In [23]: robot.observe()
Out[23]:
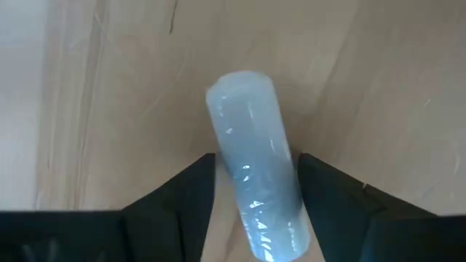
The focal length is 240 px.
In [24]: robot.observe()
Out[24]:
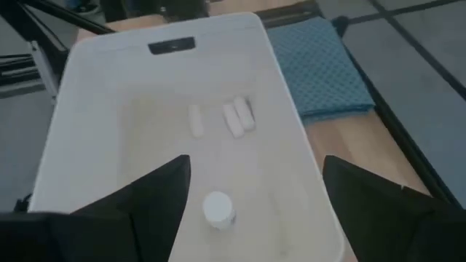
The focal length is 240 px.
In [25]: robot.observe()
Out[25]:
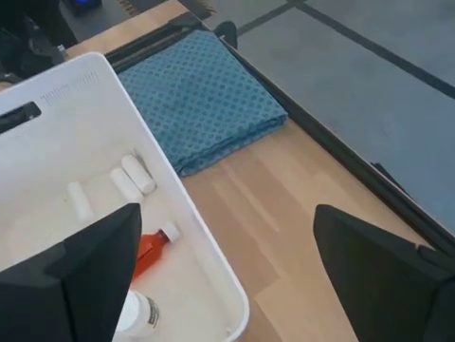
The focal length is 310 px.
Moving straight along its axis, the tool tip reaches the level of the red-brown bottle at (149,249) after 27.9cm.
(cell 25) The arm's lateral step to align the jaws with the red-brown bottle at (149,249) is 7.8cm left.
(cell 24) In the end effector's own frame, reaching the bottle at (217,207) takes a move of 3.2cm left, 17.1cm down and 18.5cm forward.
